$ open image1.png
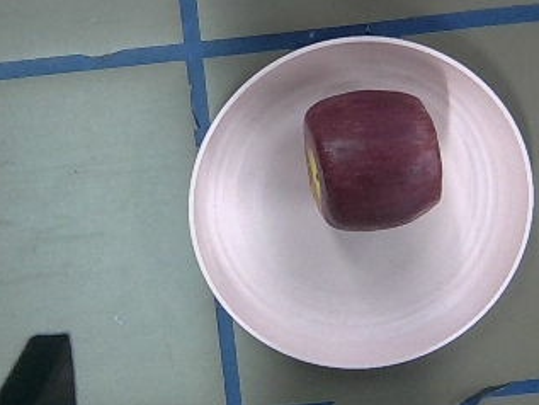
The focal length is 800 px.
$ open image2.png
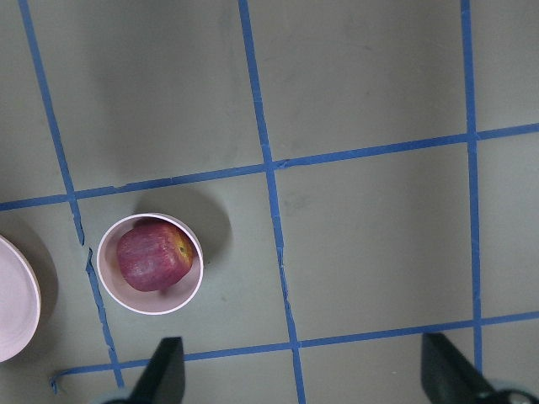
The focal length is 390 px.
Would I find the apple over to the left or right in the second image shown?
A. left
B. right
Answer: A
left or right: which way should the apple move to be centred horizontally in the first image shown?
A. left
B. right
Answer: A
